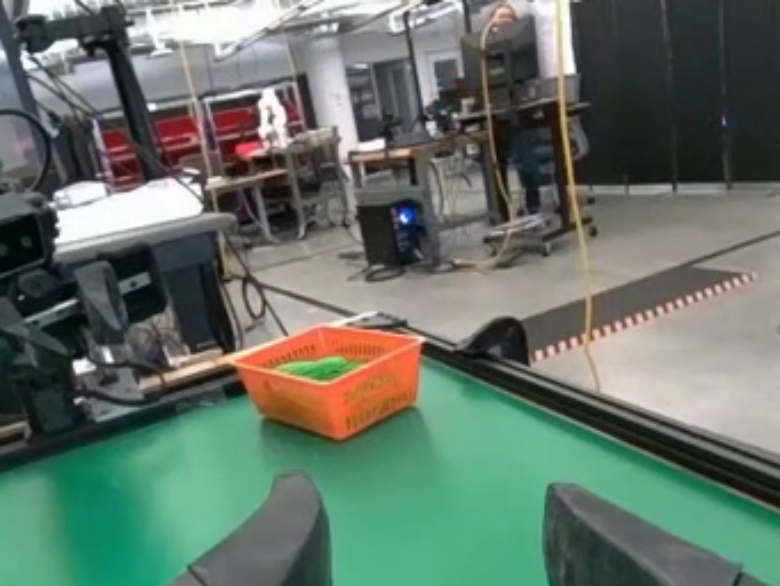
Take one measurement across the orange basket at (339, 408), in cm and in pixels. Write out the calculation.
Physical size ≈ 15.9 cm
Opposite edges: (243, 383), (417, 383)
Apparent size = 417 - 243 = 174 px
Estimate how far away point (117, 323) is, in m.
0.52
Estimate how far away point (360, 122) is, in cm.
571.0
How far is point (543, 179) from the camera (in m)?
5.12
